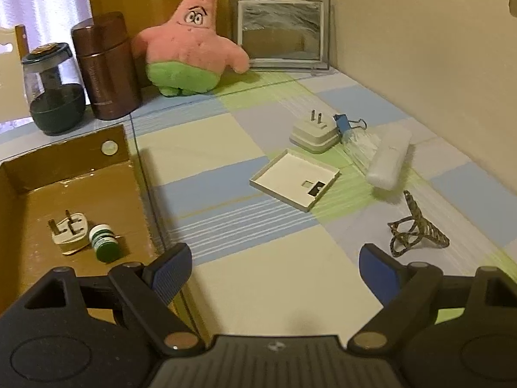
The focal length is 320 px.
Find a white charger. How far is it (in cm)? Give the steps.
Location: (314, 133)
Edges: (293, 124), (339, 142)
Span in the image = √((339 - 293)² + (142 - 124)²) = 49 px
Real span ≈ 7.3 cm
Depth = focal length · real span / span in the image = 320 · 7.3 / 49 = 47.7 cm
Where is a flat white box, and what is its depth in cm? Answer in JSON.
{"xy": [294, 184], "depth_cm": 41.2}
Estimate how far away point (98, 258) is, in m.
0.301
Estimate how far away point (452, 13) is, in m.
0.396
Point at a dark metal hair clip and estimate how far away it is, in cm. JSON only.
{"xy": [413, 228], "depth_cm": 33.0}
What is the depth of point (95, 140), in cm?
41.7
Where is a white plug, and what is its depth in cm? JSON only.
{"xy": [68, 233], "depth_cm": 31.3}
